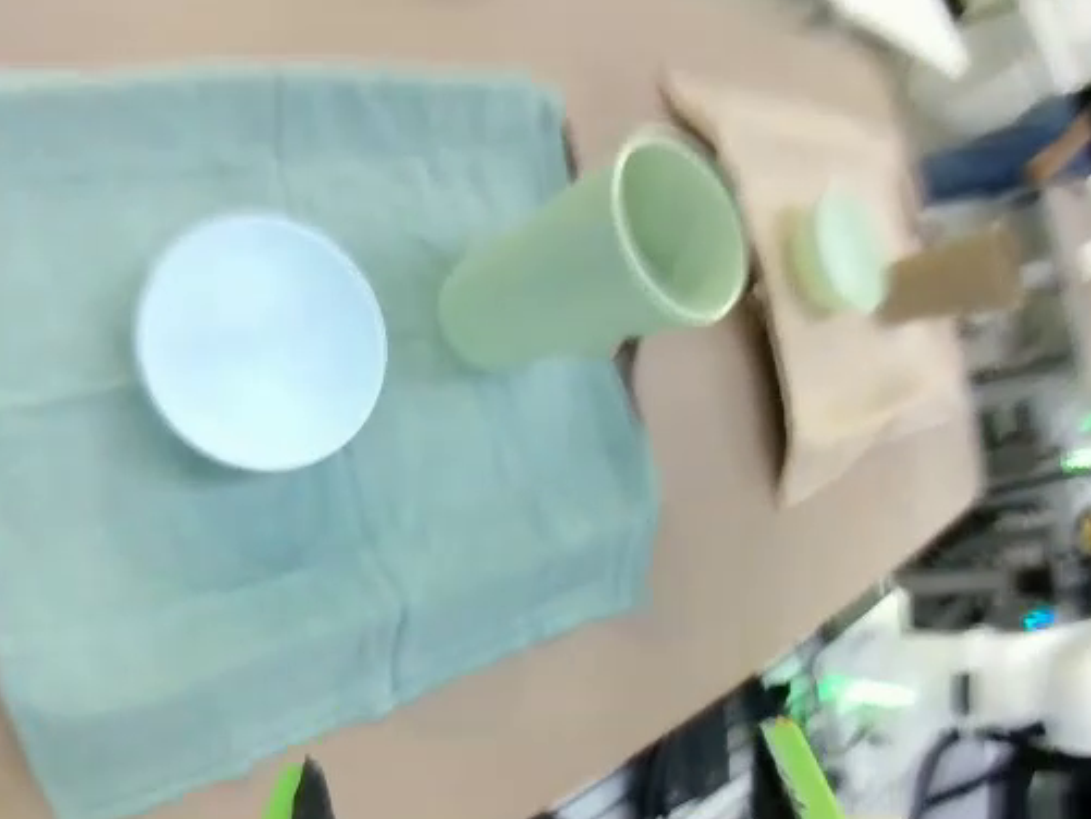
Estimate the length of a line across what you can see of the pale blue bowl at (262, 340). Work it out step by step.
Physical size ≈ 11.8 cm
Edges: (133, 341), (386, 341)
Apparent size = 386 − 133 = 253 px
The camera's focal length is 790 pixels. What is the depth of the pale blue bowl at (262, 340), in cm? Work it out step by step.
Depth = focal length × physical size / apparent size = 790 × 11.8 / 253 = 36.8 cm
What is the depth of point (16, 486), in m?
0.30
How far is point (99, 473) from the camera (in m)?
0.33
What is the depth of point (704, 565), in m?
0.62
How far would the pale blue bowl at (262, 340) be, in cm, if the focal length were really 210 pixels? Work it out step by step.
Depth = focal length × physical size / apparent size = 210 × 11.8 / 253 = 9.8 cm
